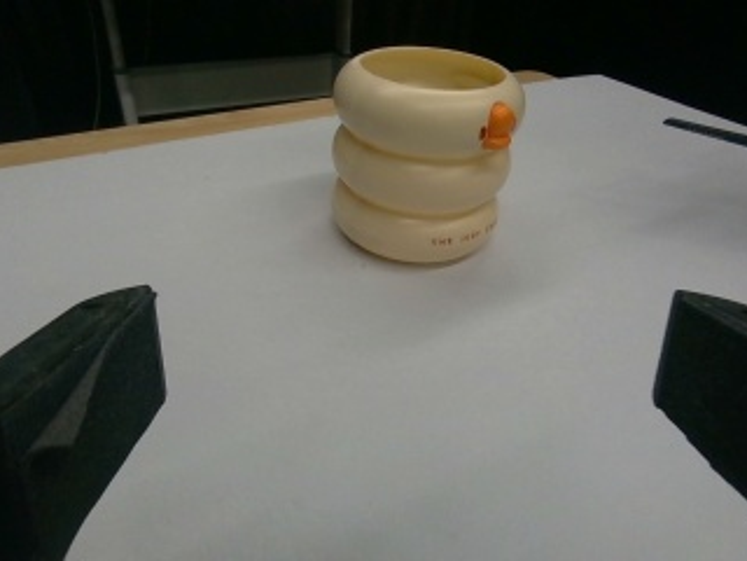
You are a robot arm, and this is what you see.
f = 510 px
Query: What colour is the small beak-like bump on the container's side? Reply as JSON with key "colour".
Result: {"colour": "orange"}
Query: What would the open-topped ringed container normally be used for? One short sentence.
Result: It would normally be used to hold things, such as a drink or small items.
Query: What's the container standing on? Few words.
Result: A flat white tabletop
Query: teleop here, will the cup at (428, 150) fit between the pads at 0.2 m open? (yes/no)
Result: Yes.
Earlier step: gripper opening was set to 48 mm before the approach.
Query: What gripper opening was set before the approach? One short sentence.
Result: The gripper opening was set to 48 mm.
